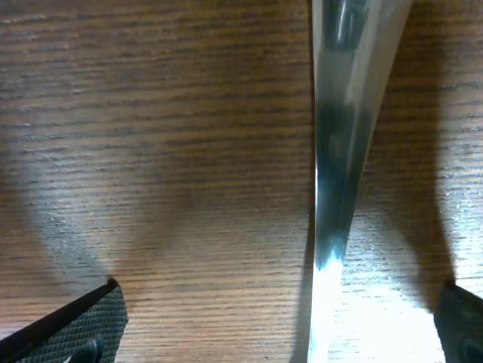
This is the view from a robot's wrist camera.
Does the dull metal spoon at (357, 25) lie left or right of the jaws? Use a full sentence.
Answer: With respect to the fingers, the dull metal spoon at (357, 25) is located on the right.
